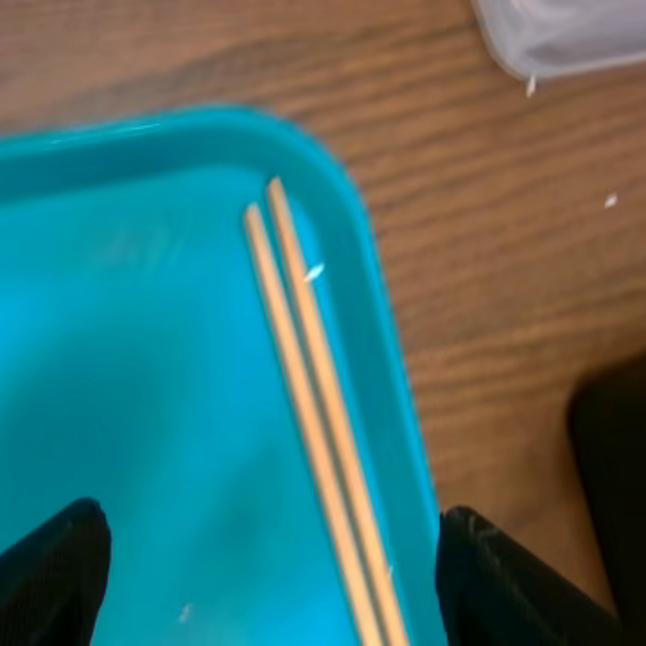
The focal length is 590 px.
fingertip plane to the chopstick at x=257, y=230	11.8 cm
